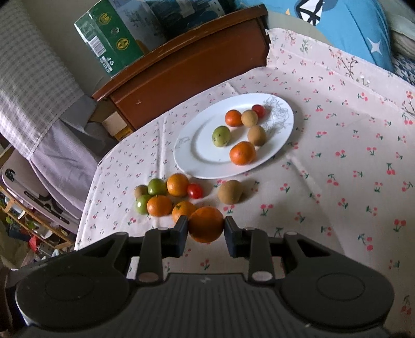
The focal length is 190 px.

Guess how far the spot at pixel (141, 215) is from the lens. About 28.4 centimeters.
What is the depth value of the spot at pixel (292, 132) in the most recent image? About 25.1 centimeters.
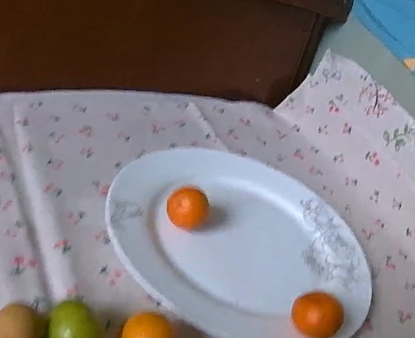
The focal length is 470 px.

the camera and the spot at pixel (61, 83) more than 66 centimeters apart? No.
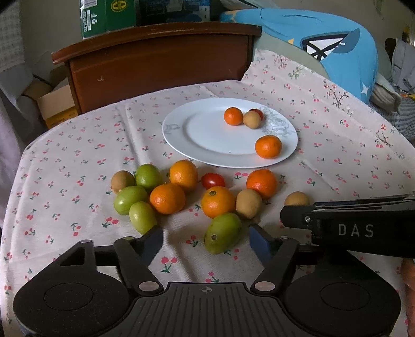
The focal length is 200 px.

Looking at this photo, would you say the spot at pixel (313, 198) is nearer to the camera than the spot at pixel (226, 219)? No.
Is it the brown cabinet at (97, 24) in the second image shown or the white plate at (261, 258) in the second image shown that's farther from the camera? The brown cabinet.
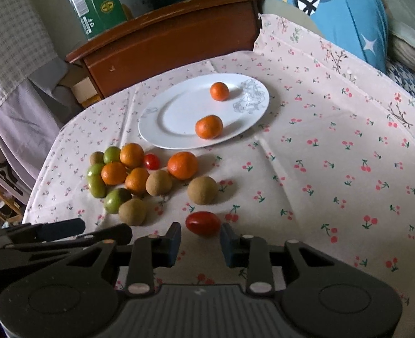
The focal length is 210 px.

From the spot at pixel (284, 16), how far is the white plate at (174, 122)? About 30.3 centimeters.
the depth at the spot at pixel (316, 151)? About 20.5 centimeters.
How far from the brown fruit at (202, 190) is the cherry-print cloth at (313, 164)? About 11.8 centimeters.
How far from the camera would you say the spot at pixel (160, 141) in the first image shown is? About 41.1 centimeters.
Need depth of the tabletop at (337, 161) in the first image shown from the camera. About 18.5 centimeters.
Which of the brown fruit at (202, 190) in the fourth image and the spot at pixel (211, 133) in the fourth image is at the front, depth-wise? The brown fruit at (202, 190) in the fourth image.
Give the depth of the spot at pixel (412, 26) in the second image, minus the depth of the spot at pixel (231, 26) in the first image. 8.1 centimeters.
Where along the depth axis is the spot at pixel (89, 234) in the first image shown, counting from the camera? About 31.7 centimeters.
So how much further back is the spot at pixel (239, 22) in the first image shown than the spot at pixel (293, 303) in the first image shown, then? About 30.6 centimeters.
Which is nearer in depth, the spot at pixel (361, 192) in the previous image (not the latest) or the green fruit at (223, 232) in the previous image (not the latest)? The green fruit at (223, 232) in the previous image (not the latest).
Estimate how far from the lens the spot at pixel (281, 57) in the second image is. About 53.4 centimeters.
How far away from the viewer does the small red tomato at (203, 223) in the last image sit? About 16.7 centimeters.
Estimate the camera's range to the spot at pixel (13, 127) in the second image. About 37.8 centimeters.
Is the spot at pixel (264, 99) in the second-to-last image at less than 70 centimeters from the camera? Yes.
